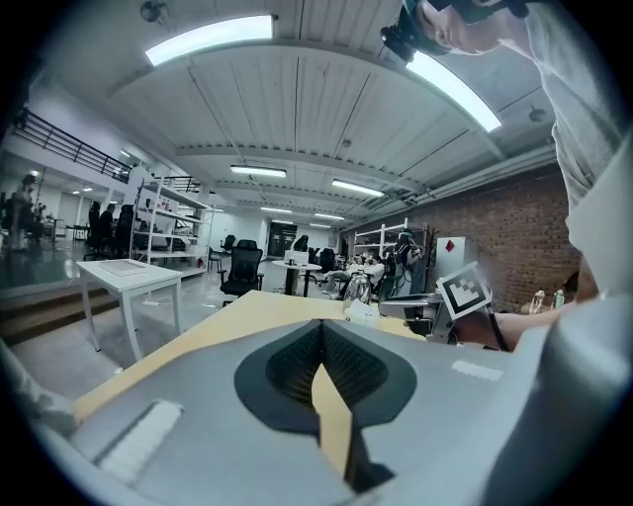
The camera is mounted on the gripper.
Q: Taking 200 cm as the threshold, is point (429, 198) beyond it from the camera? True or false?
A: True.
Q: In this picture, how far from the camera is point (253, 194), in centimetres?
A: About 464.3 cm.
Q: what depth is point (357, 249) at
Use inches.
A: The camera is 197.1 in from point (357, 249).
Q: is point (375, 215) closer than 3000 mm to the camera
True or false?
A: False.
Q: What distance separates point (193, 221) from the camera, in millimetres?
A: Maybe 2853 mm.
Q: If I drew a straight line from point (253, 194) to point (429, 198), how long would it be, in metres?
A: 5.047 m
